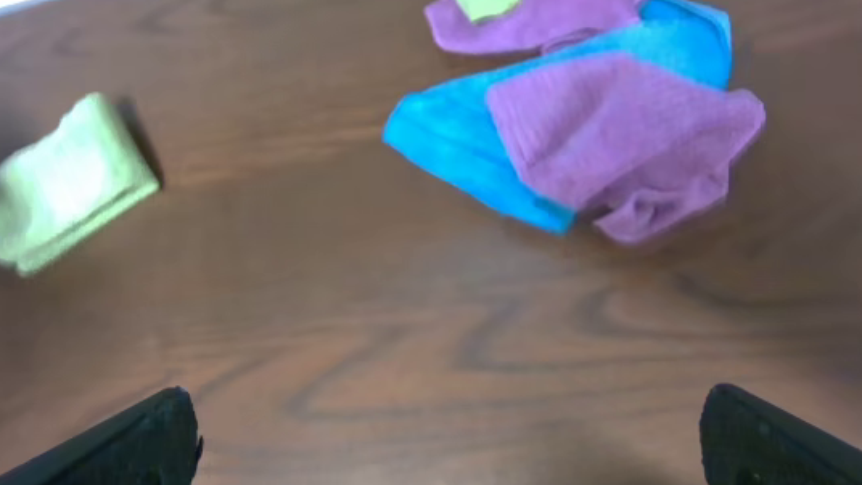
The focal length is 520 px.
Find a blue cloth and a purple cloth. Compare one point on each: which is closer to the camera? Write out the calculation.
Blue cloth: at (439, 129), depth ≈ 46.6 cm
Purple cloth: at (626, 137), depth ≈ 34.4 cm
Depths: 34.4 < 46.6
Answer: purple cloth
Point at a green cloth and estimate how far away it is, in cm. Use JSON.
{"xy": [76, 177], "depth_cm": 50.0}
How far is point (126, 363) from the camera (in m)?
0.438
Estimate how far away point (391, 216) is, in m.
0.447
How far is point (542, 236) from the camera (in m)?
0.412
